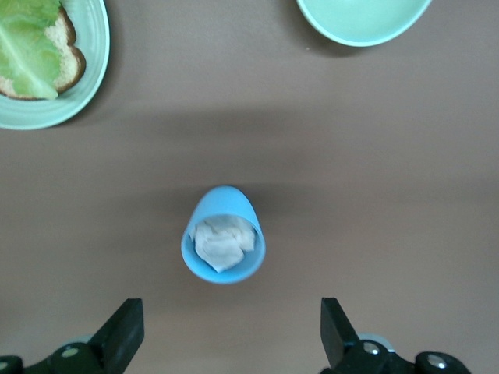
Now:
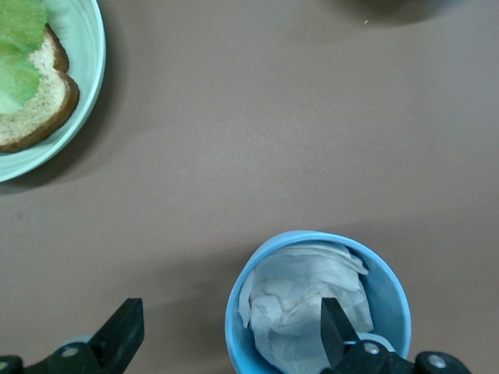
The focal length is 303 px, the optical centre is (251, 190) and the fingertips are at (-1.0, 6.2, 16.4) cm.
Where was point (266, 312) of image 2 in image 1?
[204, 234]
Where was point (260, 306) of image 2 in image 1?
[201, 230]
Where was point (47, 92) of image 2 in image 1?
[62, 63]
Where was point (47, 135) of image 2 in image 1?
[62, 92]
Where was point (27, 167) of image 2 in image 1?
[58, 120]
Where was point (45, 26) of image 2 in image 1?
[59, 9]
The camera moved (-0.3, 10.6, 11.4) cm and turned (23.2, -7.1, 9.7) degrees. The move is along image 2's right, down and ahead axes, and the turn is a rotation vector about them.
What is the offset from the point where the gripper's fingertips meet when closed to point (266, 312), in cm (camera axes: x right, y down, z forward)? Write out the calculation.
Same point in image 1: (204, 234)
Lens distortion: small
Corrected for the turn = (204, 234) rotated by (-23.2, 7.1, -9.7) degrees = (259, 379)
Disparity in y = 379 - 312 = 67 px
Pixels from centre = 379 - 190 = 189 px
Depth = (focal length · move down - pixels from centre · move ahead) / disparity = (303 · 10.6 - 189 · 11.4) / 67 = (3211.8 - 2154.6) / 67 = 1057.2 / 67 = 15.8 cm
Right of the camera = (x - centre x) · depth / focal length = (266 - 251) · 15.8 / 303 = 0.8 cm
Down from the camera = (y - centre y) · depth / focal length = (312 - 190) · 15.8 / 303 = 6.4 cm
Offset = (right, down, depth) - fingertips = (0.8, 6.4, 15.8) - (-1.0, 6.2, 16.4) = (1.8, 0.2, -0.6) cm
Between the fingers? yes
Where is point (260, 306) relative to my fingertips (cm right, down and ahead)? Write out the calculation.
Same point in image 1: (201, 230)
Lens distortion: small
Corrected for the turn = (201, 230) rotated by (-23.2, 7.1, -9.7) degrees = (255, 374)
Disparity in y = 374 - 306 = 68 px
Pixels from centre = 374 - 190 = 184 px
Depth = (focal length · move down - pixels from centre · move ahead) / disparity = (303 · 10.6 - 184 · 11.4) / 68 = (3211.8 - 2097.6) / 68 = 1114.2 / 68 = 16.4 cm
Right of the camera = (x - centre x) · depth / focal length = (260 - 251) · 16.4 / 303 = 0.5 cm
Down from the camera = (y - centre y) · depth / focal length = (306 - 190) · 16.4 / 303 = 6.3 cm
Offset = (right, down, depth) - fingertips = (0.5, 6.3, 16.4) - (-1.0, 6.2, 16.4) = (1.5, 0.1, 0.0) cm
Between the fingers? yes
